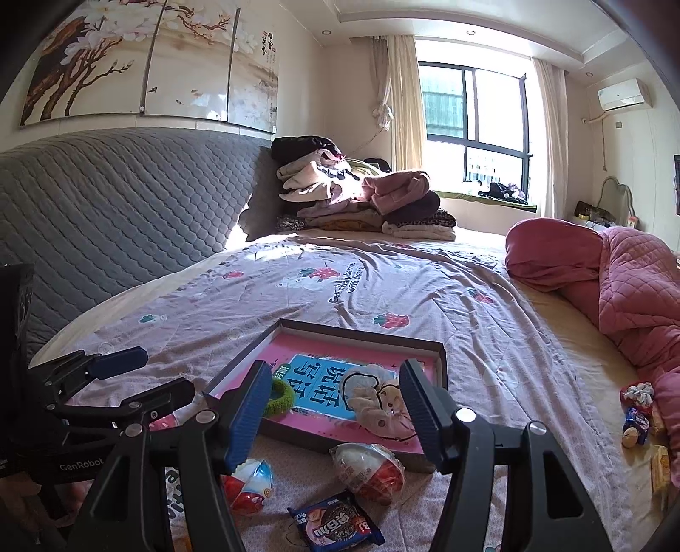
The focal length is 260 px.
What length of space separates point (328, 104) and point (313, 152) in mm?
1709

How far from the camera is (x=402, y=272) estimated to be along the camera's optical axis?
2.481 ft

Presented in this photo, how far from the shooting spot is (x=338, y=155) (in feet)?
4.64

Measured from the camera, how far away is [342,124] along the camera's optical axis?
96.97 inches

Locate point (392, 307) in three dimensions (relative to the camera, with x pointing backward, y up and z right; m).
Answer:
(-0.584, -0.024, 0.126)

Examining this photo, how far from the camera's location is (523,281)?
707 mm

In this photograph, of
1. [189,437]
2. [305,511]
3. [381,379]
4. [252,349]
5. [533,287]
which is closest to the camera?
[189,437]

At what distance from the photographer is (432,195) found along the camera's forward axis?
1188 millimetres

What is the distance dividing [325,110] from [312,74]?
0.50m

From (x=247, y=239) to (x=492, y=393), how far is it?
121.8cm

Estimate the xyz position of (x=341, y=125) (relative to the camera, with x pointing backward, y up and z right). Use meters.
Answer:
(-2.471, 1.934, 0.040)

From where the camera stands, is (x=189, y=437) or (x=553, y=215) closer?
(x=189, y=437)

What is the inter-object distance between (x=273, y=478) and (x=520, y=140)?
4.04 meters

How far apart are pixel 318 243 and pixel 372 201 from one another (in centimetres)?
49.7

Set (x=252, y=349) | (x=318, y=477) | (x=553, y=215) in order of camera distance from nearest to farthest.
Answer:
(x=318, y=477)
(x=252, y=349)
(x=553, y=215)

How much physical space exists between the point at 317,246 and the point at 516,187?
3.08 metres

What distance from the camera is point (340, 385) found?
294 mm

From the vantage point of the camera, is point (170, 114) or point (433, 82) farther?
point (433, 82)

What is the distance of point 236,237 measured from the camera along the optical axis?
115.6 centimetres

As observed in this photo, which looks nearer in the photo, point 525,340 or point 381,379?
point 381,379

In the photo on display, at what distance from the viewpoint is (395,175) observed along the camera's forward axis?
1.21 m

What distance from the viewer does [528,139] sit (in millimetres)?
2299

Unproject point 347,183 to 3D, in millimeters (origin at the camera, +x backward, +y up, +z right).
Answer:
(-1424, 663, 56)
